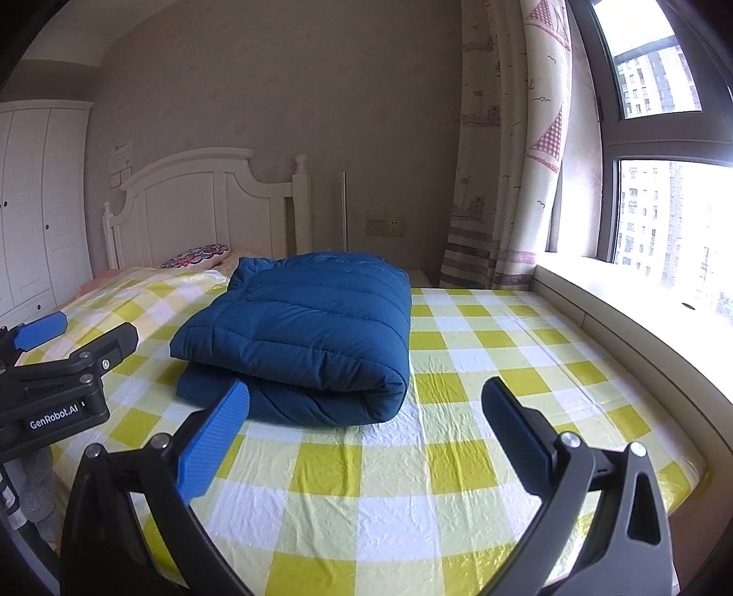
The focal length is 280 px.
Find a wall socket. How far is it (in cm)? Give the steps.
Pixel: (390, 226)
Edge pixels: (366, 227), (404, 227)
Size in the image = 404 - 366 = 38 px
Actual size ≈ 17.1 cm
Depth = focal length · actual size / size in the image = 280 · 17.1 / 38 = 126.0 cm
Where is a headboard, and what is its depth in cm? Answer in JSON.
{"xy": [189, 199], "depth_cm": 118.9}
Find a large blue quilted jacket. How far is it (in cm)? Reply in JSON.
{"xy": [314, 332], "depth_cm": 23.6}
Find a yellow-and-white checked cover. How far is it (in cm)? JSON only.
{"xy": [416, 504], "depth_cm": 17.0}
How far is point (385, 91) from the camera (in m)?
1.013
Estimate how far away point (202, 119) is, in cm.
106.4
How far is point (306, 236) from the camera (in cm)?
124.1
